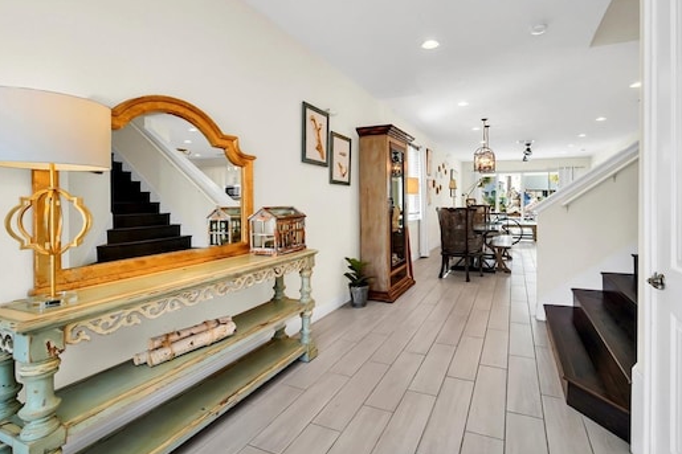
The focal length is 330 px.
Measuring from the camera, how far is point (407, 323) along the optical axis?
318cm

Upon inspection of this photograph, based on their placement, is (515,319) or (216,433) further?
(515,319)

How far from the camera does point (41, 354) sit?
1227 mm

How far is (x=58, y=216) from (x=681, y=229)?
229 centimetres

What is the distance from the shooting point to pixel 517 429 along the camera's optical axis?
5.50 feet

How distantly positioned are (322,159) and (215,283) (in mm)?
1866

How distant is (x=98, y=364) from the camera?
1699 mm

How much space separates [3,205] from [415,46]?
2888 millimetres

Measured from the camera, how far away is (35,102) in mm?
1151

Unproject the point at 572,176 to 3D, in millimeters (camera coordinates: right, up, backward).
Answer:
(7712, 1681, -10097)

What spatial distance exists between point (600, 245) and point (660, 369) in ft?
6.11

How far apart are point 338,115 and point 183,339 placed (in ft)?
8.63

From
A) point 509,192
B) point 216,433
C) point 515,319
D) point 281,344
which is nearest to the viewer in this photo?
point 216,433

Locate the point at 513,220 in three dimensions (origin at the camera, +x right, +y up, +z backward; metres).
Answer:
(5.61, 0.23, -10.13)

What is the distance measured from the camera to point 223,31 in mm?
2223

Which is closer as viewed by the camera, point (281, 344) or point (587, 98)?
point (281, 344)

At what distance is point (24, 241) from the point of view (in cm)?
139

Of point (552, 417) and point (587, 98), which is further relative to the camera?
point (587, 98)

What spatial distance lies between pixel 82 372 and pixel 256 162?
1.55m

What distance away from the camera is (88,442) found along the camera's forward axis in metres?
1.67

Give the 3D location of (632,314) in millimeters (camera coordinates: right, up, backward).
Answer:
(2069, -616, -2164)

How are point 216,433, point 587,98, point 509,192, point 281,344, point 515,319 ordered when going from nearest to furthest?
point 216,433, point 281,344, point 515,319, point 587,98, point 509,192

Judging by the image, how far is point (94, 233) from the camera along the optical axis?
1620 mm
